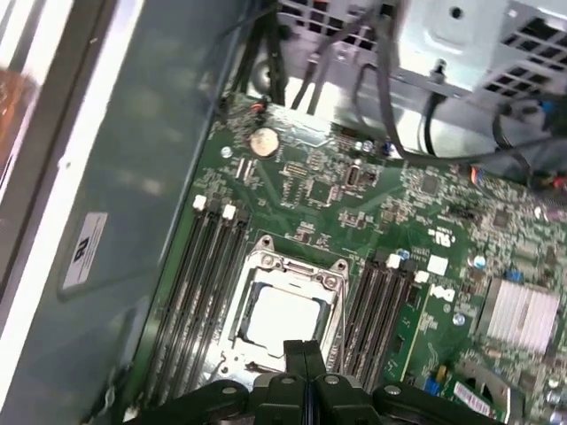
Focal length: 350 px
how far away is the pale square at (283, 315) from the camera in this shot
23.9 centimeters
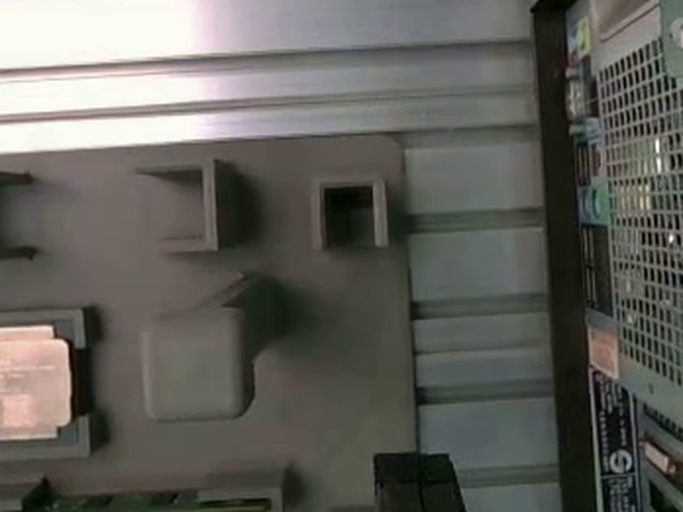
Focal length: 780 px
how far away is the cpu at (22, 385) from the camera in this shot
34.9 centimeters
